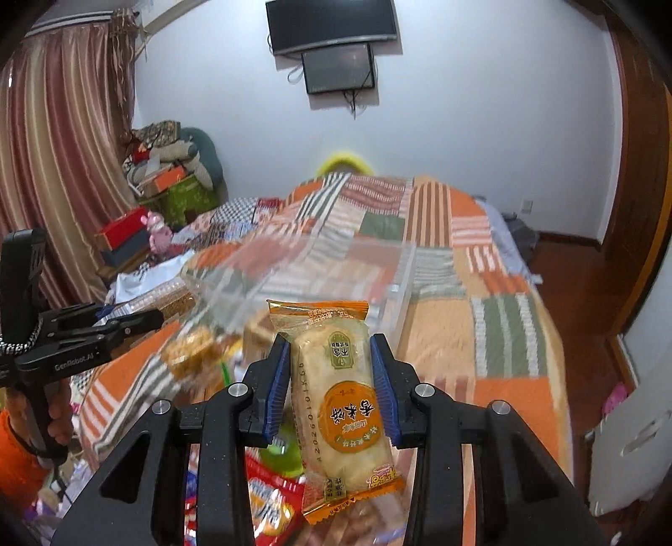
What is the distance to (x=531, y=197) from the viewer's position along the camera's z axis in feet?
4.24

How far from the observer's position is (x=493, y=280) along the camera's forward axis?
336 mm

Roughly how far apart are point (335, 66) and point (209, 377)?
151.3cm

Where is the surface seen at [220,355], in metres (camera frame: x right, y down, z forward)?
(-0.137, 0.098, 0.300)

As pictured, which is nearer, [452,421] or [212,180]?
[452,421]

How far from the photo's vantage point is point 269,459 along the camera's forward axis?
0.543 feet

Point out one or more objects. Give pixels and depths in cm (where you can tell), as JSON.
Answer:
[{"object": "clear plastic box", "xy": [403, 286]}, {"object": "orange-wrapped rice cake pack", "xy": [340, 378], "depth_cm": 9.5}]

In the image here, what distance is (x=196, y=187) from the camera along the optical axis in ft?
5.00

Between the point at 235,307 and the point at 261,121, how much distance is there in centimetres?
156.6

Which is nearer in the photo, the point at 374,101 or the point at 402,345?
the point at 402,345

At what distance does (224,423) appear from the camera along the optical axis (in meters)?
0.06

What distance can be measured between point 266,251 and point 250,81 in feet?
4.90

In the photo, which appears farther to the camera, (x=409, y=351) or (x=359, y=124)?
(x=359, y=124)

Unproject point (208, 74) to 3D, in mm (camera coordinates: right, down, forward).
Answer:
(-828, -1408, 1228)

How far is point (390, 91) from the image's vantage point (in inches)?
45.68

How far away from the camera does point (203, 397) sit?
9.80 inches

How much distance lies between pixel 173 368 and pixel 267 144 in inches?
63.35

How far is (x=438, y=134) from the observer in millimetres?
1251
